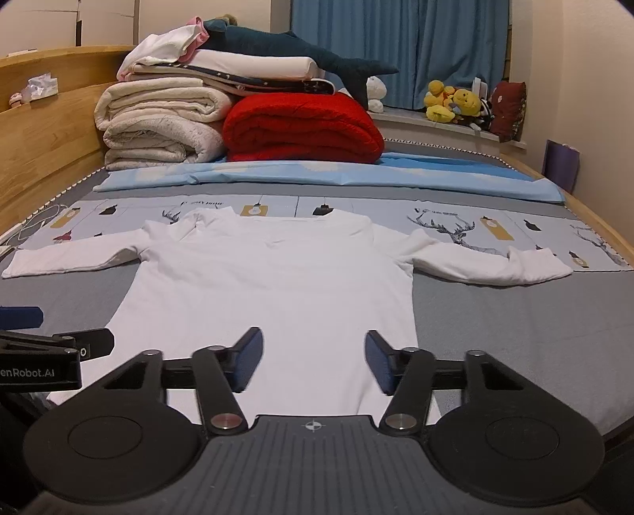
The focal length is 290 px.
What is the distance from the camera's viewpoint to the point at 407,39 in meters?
1.602

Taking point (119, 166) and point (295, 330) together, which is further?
point (119, 166)

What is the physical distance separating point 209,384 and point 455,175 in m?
1.069

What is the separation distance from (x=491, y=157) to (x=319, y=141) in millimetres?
1071

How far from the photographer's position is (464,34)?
59.89 inches

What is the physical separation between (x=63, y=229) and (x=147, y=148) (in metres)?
0.506

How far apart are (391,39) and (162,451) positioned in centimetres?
237.1

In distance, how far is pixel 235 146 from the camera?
990 millimetres

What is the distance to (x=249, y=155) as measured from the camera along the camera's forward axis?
1.004 meters

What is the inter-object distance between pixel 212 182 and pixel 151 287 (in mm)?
517

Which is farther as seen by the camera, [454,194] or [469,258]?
[454,194]

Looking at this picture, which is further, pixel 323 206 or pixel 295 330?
pixel 323 206

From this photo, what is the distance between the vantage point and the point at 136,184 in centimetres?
84.8

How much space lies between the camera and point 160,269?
1.567ft

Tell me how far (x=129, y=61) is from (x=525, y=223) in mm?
1621

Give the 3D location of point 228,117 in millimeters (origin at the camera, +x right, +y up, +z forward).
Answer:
(-315, 536, 945)

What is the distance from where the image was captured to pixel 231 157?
1017 mm

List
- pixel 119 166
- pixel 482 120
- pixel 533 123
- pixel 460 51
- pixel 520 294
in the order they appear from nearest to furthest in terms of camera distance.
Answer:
pixel 520 294, pixel 119 166, pixel 533 123, pixel 482 120, pixel 460 51

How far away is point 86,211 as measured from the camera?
2.280 ft

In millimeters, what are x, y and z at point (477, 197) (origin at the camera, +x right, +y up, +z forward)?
(529, 221, 842)

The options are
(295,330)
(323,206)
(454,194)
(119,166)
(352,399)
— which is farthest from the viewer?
(119,166)

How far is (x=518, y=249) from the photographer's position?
58.4 cm

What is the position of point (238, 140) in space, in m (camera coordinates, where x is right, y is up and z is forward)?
(-0.273, 0.450, 0.971)
